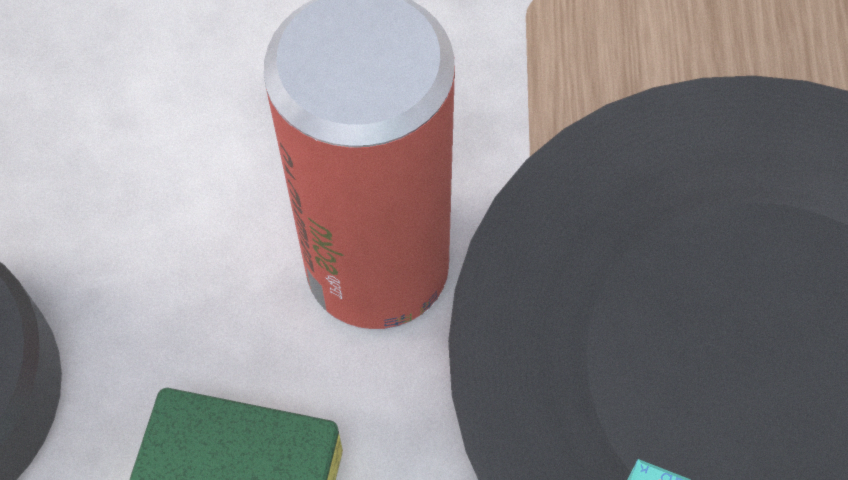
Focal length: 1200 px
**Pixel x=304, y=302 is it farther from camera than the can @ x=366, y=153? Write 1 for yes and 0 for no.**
1

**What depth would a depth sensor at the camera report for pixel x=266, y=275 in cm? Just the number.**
44.8

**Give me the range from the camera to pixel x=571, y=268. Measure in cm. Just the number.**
43.8

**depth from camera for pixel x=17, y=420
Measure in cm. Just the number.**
39.0

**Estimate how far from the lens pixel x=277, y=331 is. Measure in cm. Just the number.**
43.7

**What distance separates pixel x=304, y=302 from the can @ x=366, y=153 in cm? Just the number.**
13.0

